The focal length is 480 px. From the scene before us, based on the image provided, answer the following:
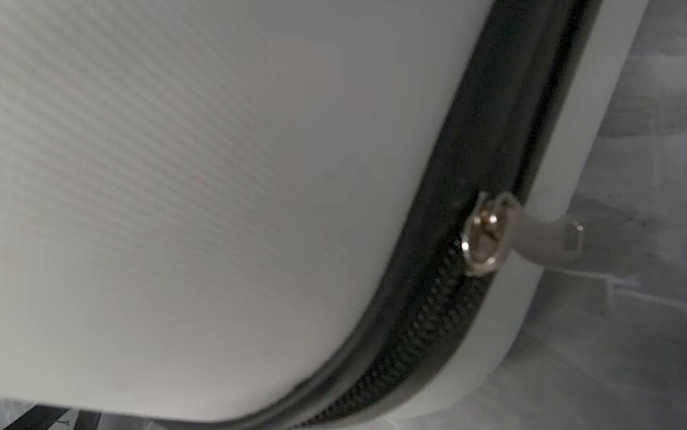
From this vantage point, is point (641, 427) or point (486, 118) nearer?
point (486, 118)

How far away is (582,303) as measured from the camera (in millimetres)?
187

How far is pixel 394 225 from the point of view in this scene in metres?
0.087

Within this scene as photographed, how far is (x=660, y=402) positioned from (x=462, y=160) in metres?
0.126

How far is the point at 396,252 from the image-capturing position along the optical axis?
8.9cm

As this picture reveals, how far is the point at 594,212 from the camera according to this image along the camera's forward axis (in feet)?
0.640

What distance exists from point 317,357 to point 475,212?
38 mm

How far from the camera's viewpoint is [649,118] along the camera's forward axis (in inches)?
7.79

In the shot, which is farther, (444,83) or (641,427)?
(641,427)

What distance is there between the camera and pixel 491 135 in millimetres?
96

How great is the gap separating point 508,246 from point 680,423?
0.111 meters

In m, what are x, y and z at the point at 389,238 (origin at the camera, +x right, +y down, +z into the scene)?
(0.007, 0.004, 0.087)

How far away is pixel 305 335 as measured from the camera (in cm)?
8.2

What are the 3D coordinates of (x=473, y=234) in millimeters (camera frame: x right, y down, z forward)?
(23, 4, 94)

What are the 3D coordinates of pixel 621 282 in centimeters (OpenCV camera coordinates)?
(9.3, 2.3, 18.4)

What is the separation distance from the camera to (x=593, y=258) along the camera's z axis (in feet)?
0.624

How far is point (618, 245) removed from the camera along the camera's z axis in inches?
7.40

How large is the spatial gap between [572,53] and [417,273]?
0.055 meters

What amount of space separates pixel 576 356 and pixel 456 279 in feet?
0.362
